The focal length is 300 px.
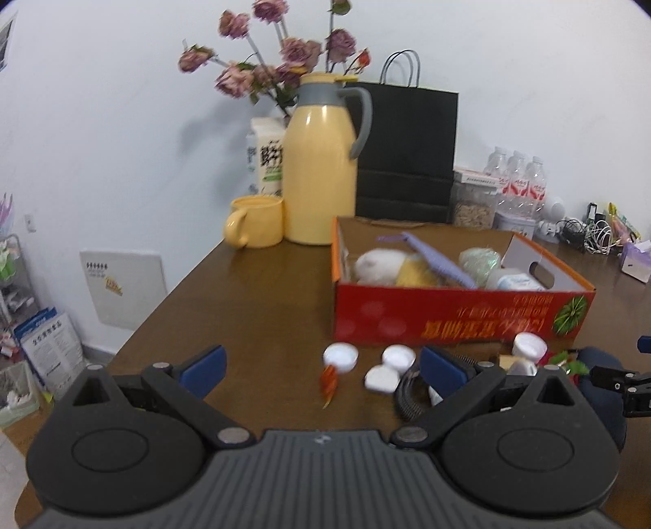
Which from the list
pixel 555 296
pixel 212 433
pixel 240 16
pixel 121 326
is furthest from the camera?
pixel 121 326

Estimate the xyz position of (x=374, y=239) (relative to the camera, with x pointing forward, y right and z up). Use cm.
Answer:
(47.1, 7.9, 5.0)

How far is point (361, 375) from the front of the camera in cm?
25.5

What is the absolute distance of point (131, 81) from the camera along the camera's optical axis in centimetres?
64.3

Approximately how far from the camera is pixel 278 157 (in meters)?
0.565

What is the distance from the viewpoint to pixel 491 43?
53.4 cm

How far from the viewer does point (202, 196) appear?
30.93 inches

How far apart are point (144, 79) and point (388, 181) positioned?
76.3 cm

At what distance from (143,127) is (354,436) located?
961 mm

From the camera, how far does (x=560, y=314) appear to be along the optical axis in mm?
267

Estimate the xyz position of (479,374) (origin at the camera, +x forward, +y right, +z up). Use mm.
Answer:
(88, 52, -34)

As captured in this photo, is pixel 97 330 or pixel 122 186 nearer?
pixel 122 186

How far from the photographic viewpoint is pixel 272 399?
0.227m

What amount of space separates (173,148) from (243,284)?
0.586 m

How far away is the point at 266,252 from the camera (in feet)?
1.669

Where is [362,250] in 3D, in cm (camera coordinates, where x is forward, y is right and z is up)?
(48.0, 6.2, 3.4)

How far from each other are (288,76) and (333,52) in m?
0.100

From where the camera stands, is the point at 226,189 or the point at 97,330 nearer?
the point at 226,189

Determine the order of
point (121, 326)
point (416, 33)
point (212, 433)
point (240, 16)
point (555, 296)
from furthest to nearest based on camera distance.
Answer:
point (121, 326) > point (416, 33) > point (240, 16) > point (555, 296) > point (212, 433)

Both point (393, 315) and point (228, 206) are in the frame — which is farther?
point (228, 206)

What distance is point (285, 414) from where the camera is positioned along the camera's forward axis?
21.4 centimetres

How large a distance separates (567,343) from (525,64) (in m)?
0.744

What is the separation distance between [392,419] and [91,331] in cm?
141.0
